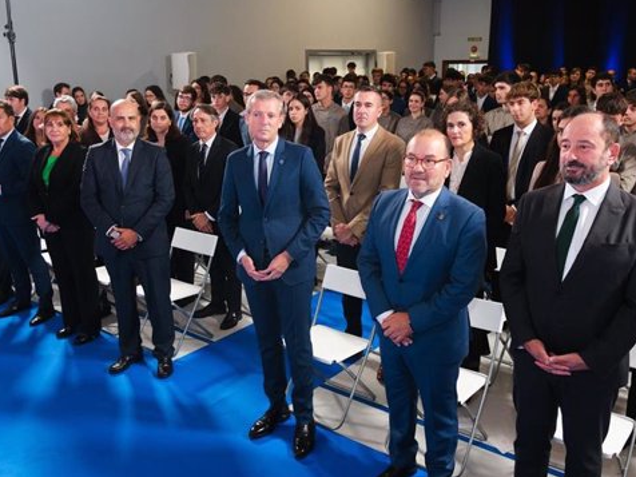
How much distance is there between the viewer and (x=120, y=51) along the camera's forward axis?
9829 mm

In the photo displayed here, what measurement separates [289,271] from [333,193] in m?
1.32

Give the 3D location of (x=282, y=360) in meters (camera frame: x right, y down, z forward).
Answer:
(-0.20, 0.68, 3.42)

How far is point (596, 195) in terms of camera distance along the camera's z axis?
2.35m

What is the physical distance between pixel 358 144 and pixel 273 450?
205cm

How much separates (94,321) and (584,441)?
3595 mm

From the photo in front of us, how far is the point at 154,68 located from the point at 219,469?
28.1 feet

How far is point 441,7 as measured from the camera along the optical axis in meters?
17.5

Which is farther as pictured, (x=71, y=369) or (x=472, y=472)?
(x=71, y=369)

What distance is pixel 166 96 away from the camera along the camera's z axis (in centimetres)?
1067

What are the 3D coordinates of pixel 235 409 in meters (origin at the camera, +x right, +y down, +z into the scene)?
(-0.51, 1.06, 3.81)

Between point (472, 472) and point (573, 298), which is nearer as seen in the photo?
point (573, 298)

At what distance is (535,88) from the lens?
4.66m

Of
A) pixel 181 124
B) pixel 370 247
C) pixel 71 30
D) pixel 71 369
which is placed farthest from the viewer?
pixel 71 30

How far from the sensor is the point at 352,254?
4.27m

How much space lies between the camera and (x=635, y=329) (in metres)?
2.29

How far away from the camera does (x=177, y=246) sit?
15.3 feet

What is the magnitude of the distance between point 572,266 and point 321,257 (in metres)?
3.87

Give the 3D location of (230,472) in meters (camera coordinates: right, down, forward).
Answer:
(-0.46, 1.22, 3.21)

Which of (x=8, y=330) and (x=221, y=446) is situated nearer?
(x=221, y=446)

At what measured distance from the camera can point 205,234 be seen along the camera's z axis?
4.52m

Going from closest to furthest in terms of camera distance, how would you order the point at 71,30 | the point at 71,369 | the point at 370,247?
the point at 370,247 < the point at 71,369 < the point at 71,30

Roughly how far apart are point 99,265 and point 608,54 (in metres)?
15.0
